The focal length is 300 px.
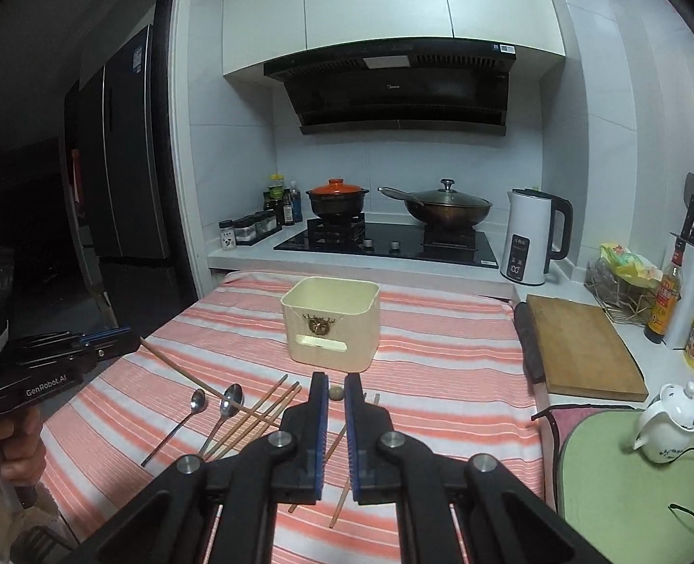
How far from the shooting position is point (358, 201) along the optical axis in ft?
3.54

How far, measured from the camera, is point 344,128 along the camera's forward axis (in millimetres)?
1185

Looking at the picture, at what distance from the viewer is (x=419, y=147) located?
1164 millimetres

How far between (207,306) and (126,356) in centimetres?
27.2

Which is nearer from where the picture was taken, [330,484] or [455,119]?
[330,484]

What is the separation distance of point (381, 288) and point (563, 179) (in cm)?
75.5

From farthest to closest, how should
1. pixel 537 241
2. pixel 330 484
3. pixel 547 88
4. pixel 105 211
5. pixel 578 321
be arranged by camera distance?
pixel 105 211 → pixel 547 88 → pixel 537 241 → pixel 578 321 → pixel 330 484

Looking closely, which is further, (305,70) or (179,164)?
(305,70)

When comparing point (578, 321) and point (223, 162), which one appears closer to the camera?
point (578, 321)

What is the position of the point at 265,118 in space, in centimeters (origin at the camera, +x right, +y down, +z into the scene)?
(-38.0, -79.1, 123.7)

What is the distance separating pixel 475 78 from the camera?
0.81m

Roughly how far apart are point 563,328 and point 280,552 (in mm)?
585

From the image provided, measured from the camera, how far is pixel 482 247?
3.123 feet

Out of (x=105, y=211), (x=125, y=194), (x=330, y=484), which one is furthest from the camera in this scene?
(x=105, y=211)

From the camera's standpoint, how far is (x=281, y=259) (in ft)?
3.02

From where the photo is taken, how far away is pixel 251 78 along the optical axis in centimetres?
101.9

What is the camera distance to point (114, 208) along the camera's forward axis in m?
1.06

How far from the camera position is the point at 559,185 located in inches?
32.33

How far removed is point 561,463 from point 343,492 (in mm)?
267

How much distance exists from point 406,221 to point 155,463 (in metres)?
1.25

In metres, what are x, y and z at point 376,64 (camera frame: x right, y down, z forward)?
(0.115, -0.785, 0.855)

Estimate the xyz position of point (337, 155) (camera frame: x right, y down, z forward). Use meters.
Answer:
(-0.040, -0.586, 1.295)

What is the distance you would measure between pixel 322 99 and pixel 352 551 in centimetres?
132.7
